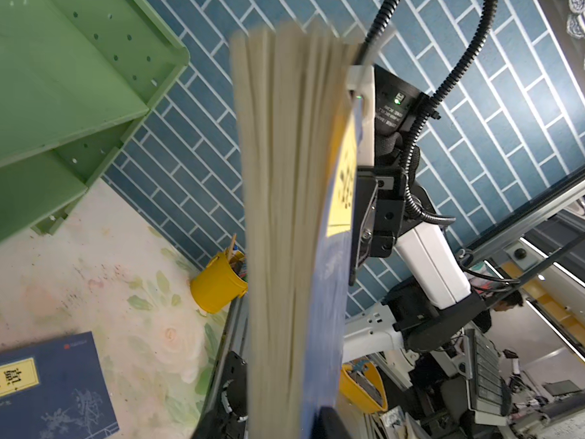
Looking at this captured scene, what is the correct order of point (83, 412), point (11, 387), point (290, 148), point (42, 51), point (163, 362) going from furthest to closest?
1. point (163, 362)
2. point (83, 412)
3. point (11, 387)
4. point (42, 51)
5. point (290, 148)

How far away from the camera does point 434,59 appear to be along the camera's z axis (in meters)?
0.673

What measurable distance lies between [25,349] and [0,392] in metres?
0.051

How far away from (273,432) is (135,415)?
48.9 cm

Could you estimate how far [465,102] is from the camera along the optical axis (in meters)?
0.705

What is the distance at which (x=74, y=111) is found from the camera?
0.955ft

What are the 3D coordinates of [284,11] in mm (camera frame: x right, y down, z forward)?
(-18, -368, 643)

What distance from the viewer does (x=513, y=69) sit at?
2.236 feet

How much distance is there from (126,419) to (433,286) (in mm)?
448

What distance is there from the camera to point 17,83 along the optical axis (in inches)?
9.90

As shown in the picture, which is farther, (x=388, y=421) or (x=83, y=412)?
(x=388, y=421)

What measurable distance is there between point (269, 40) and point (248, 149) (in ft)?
0.065

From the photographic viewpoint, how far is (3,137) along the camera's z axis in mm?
210

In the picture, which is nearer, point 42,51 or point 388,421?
point 42,51

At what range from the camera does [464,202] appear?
795 millimetres

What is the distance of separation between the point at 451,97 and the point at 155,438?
2.538ft

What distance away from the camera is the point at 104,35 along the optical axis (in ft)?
1.301

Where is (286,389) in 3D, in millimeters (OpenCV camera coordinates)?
(-1, 33, 67)

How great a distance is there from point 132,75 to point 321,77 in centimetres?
43.3

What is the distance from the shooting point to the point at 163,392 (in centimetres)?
50.4

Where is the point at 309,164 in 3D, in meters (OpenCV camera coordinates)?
(0.003, -0.010, 0.066)

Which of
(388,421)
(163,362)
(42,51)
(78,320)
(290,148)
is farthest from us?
(388,421)

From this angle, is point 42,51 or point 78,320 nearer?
point 42,51
